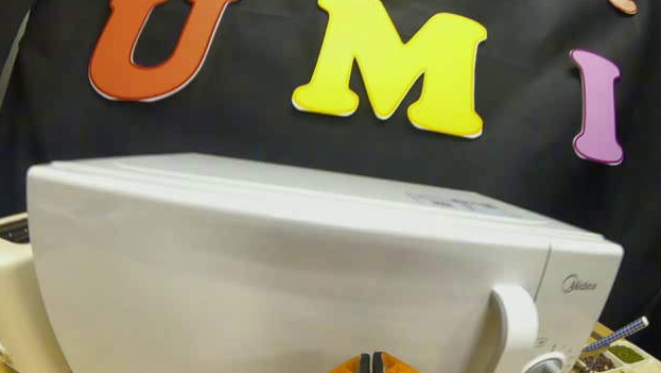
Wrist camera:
> Depth reading at pixel (498, 159)? In centimetres, please. No need to be exact. Tell me briefly.
54 cm or so.
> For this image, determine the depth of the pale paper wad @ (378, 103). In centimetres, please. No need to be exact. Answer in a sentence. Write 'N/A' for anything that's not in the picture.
N/A
> Quick one: depth of the microwave oven @ (300, 286)? In centimetres, please. No need to be exact. Answer in a sentence. Write 'N/A' for anything that's not in the picture.
It's about 14 cm away.
> Pixel (577, 284) — depth? In centimetres, please. No need to be exact. Tell me briefly.
15 cm, roughly.
